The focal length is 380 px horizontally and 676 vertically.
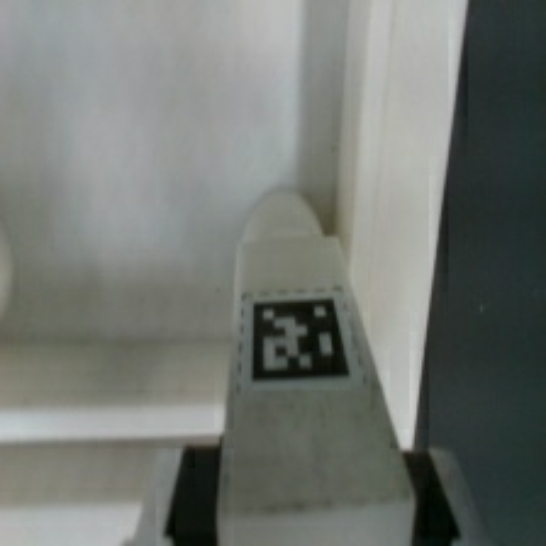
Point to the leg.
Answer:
(293, 281)

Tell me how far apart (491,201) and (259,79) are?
96 mm

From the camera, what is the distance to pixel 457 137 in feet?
0.48

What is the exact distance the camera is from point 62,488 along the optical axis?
0.14 m

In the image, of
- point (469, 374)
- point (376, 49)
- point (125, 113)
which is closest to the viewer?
point (376, 49)

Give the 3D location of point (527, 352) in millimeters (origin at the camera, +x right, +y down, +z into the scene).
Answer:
(111, 21, 170)

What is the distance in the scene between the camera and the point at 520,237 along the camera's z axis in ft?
0.52

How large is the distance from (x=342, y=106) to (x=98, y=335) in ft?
0.34

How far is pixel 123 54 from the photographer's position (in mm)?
129

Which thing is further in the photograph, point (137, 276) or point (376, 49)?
point (137, 276)

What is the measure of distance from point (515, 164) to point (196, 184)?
12.3cm

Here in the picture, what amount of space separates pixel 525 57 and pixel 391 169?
0.223 feet

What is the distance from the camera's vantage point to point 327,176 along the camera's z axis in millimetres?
143

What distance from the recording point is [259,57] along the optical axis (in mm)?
132

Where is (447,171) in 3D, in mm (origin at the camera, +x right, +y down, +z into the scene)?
(66, -21, 150)

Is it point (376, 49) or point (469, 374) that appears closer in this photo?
point (376, 49)

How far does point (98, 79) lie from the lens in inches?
5.11

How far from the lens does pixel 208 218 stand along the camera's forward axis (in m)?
0.14
